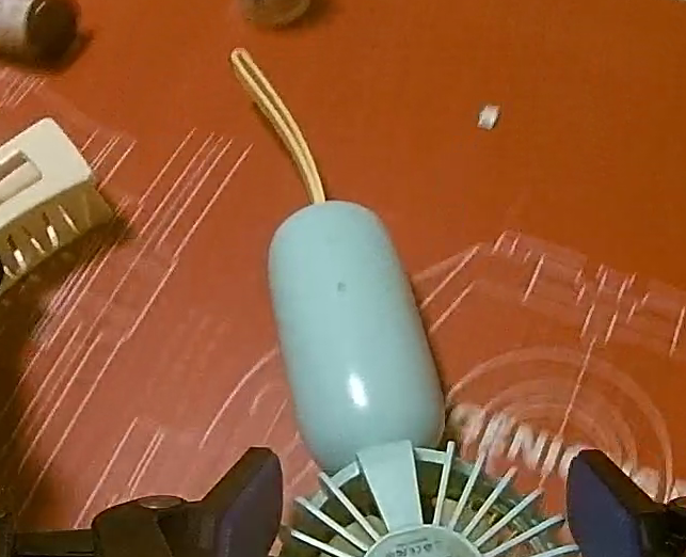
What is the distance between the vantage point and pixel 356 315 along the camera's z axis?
176 millimetres

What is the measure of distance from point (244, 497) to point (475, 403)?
0.093m

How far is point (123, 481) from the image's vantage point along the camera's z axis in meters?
0.190

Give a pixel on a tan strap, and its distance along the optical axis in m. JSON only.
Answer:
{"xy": [280, 121], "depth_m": 0.242}

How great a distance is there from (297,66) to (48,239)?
9.9 cm

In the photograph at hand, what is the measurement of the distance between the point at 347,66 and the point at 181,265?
8.7 cm

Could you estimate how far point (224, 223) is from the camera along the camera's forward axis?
228mm

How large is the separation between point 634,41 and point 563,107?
0.144 ft

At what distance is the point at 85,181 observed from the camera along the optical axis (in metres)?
0.207

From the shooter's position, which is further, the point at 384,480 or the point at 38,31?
the point at 38,31

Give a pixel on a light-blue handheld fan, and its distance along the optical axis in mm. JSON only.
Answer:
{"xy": [365, 350], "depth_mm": 168}

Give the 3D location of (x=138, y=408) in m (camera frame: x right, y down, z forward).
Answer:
(-0.053, 0.033, 0.200)

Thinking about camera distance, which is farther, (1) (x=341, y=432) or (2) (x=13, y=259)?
(2) (x=13, y=259)

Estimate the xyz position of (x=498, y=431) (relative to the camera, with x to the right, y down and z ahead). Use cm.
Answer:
(3.7, 3.7, 18.8)

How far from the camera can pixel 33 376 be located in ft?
0.680

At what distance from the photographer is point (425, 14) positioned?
267mm

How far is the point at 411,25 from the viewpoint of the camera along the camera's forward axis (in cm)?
26.4

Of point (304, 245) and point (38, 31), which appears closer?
point (304, 245)

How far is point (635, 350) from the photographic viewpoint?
0.195 metres
